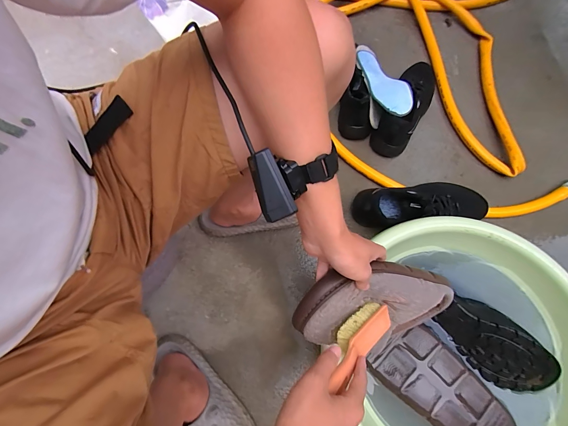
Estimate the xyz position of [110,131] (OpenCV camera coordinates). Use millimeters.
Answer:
(-212, -100, 355)

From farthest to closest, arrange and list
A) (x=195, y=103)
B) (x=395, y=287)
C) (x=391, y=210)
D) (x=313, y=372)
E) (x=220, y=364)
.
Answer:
1. (x=391, y=210)
2. (x=220, y=364)
3. (x=395, y=287)
4. (x=195, y=103)
5. (x=313, y=372)

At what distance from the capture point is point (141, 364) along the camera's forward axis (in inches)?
14.44

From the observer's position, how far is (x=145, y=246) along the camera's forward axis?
0.432 metres

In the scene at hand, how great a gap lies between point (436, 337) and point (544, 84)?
2.697 ft

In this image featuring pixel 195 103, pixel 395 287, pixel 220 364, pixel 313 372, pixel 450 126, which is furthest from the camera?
pixel 450 126

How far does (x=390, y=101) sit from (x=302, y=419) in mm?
688

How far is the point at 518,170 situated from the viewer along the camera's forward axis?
75.0 centimetres

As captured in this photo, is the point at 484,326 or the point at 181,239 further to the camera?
the point at 181,239

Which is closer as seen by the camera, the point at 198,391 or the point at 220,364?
the point at 198,391

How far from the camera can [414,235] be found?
0.567 metres

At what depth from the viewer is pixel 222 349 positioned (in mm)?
662

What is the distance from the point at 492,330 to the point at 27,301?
0.667 meters

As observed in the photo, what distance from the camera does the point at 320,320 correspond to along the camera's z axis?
39.3cm

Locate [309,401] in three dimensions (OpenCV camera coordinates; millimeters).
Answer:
(23, 172, 264)

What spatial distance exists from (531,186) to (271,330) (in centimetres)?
75.6

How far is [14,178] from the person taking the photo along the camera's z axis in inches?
7.85

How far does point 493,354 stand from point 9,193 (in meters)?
0.713

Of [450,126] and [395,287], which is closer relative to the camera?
[395,287]

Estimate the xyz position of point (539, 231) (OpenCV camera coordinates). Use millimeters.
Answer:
(659, 48, 749)

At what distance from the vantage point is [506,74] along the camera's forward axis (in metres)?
0.860

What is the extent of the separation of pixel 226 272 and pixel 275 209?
0.483 meters

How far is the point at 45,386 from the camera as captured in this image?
0.290 meters
